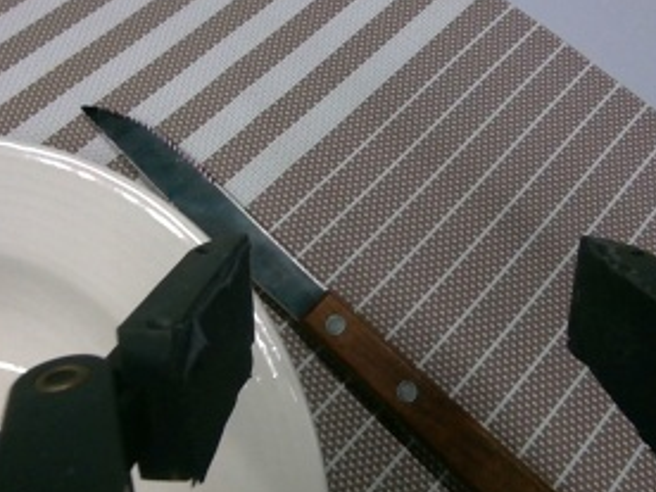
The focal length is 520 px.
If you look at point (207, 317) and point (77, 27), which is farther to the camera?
point (77, 27)

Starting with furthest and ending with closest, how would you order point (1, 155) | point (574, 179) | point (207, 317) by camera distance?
point (574, 179)
point (1, 155)
point (207, 317)

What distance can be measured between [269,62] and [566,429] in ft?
0.52

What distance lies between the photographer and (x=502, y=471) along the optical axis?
0.444ft

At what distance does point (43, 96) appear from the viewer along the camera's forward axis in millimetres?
189

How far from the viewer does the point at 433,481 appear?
0.477 ft

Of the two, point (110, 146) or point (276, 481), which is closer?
point (276, 481)

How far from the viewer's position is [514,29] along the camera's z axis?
0.19 m

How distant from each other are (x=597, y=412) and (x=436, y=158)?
0.10m

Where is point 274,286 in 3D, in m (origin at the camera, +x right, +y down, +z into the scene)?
(-0.016, 0.012, 0.161)

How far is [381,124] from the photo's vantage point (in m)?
0.18

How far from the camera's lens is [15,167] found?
5.62 inches

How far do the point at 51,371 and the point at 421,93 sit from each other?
15.2cm

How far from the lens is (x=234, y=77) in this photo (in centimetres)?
18.9

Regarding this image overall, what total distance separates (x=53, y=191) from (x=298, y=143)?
7.6cm

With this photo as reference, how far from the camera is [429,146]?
0.583ft

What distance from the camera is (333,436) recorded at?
0.15 metres

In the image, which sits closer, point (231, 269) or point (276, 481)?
point (231, 269)

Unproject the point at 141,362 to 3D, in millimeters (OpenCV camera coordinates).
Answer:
(-24, 15, 69)

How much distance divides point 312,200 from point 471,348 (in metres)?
0.07

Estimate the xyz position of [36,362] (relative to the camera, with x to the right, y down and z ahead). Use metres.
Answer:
(-0.080, 0.032, 0.149)

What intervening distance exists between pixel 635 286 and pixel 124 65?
7.17 inches

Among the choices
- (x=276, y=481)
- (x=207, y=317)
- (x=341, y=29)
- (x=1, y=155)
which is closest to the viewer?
(x=207, y=317)
